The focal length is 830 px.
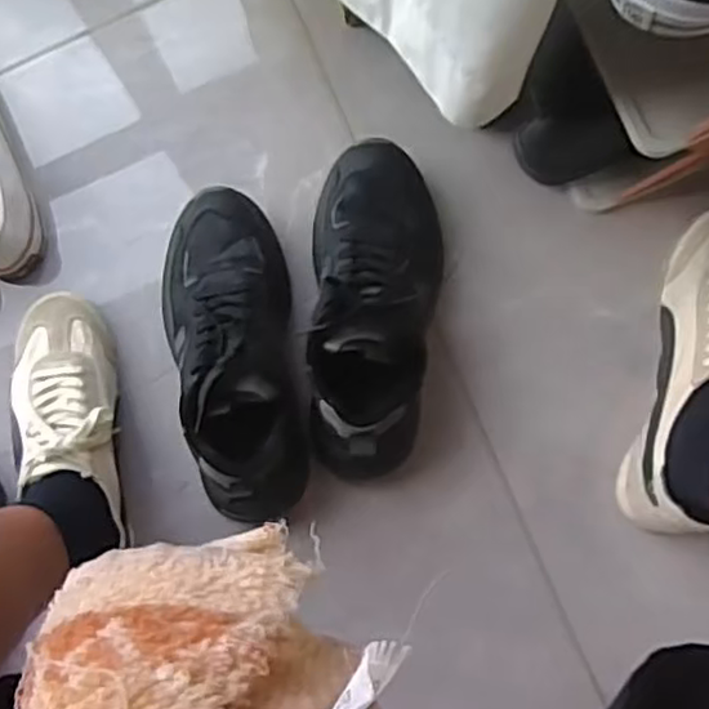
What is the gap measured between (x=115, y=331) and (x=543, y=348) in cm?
41.6

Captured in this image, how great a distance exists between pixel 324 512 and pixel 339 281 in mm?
225

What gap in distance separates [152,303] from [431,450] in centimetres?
30.3

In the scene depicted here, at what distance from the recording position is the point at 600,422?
808 mm

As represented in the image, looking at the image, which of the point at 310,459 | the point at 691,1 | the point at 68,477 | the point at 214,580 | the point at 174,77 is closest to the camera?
the point at 214,580

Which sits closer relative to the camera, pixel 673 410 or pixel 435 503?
pixel 673 410

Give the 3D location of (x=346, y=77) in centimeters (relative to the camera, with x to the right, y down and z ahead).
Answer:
(-0.9, -26.9, 82.8)

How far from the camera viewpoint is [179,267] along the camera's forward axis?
2.466ft

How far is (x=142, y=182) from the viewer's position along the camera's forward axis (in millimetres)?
807

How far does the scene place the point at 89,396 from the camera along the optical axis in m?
0.730

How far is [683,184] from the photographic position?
813mm

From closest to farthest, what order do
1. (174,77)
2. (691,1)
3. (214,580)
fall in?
(214,580) → (691,1) → (174,77)

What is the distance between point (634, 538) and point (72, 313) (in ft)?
1.853

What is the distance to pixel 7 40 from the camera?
0.855m

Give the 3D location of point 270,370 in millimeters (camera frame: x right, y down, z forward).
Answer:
(-72, 14, 699)

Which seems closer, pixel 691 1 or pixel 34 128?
pixel 691 1

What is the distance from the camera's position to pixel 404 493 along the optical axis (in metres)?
0.789

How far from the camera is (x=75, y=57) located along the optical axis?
819 mm

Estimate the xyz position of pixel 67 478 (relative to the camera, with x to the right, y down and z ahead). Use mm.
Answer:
(-243, 106, 682)

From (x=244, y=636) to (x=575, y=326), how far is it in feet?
2.343

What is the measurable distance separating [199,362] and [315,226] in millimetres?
185

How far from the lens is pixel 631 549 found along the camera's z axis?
0.772m
